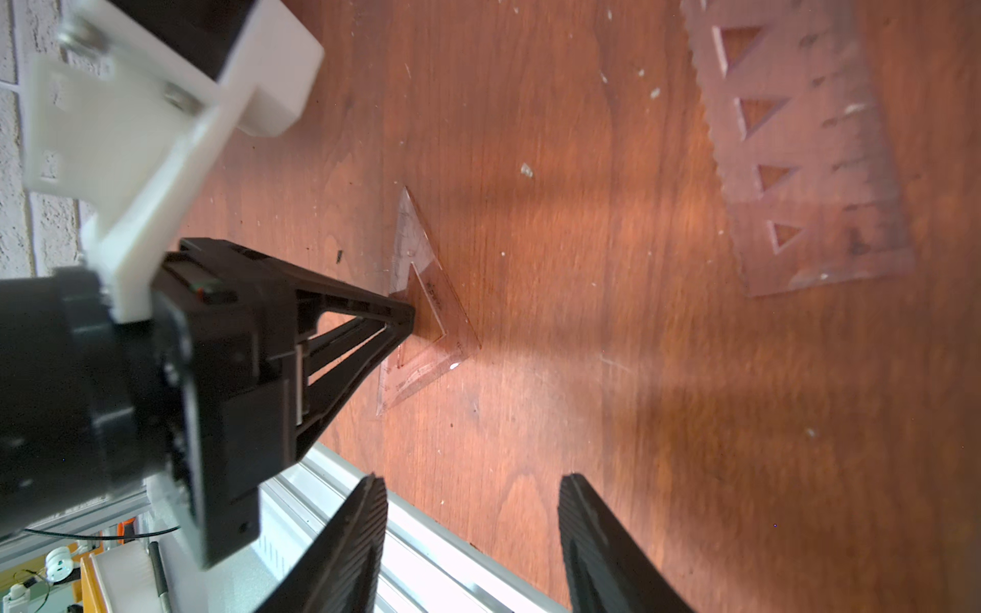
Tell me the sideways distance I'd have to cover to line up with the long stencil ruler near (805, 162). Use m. Probably 0.080 meters to the right.
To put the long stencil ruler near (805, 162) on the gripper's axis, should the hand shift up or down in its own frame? It's up in the gripper's frame.
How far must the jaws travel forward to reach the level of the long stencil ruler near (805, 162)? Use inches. Close to 1.1 inches.
